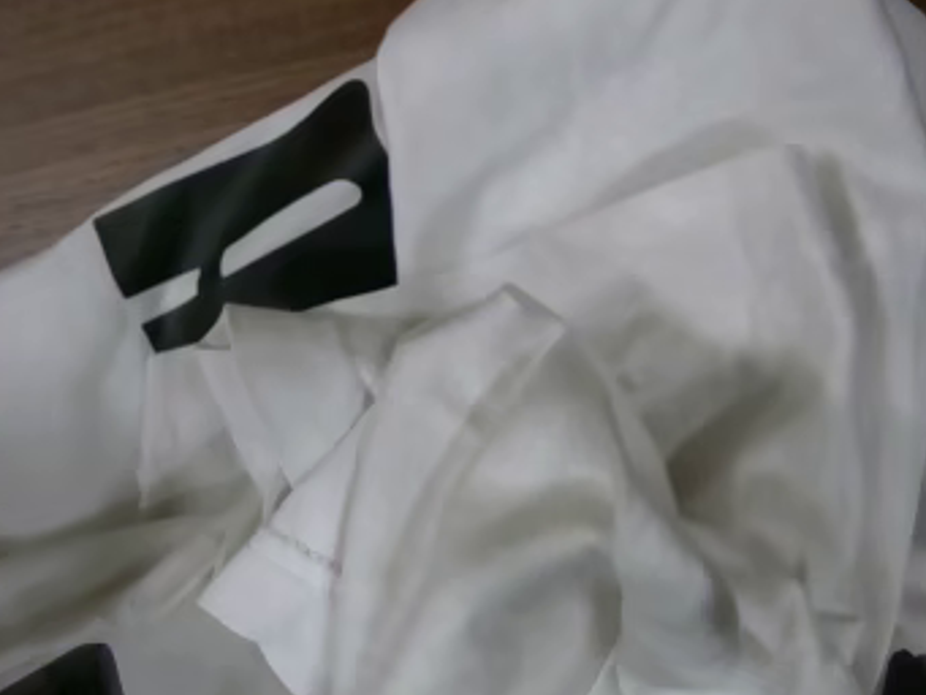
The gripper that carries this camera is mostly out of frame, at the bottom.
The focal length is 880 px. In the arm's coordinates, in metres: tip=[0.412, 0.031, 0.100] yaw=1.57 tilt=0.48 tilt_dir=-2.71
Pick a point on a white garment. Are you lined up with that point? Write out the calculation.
White garment: at (574, 492)
Spot straight below the gripper: (589, 580)
Error right in the picture ≈ -0.003 m
Error up in the picture ≈ 0.014 m
Picture right, in the arm's axes = (cos(yaw), sin(yaw)) = (cos(1.57), sin(1.57)) = (0.001, 1.000)
Picture up, in the arm's axes = (-sin(yaw), cos(yaw)) = (-1.000, 0.001)
Move = error right × picture right + error up × picture up = -0.003 × (0.001, 1.000) + 0.014 × (-1.000, 0.001) = (-0.014, -0.003) m
Target = tip + move = (0.412, 0.031) + (-0.014, -0.003) = (0.398, 0.028) m
Distance to move = √((-0.014)² + (-0.003)²) = 0.014 m
Lined up (within 0.02 m)? 0.014 < 0.02, so yes
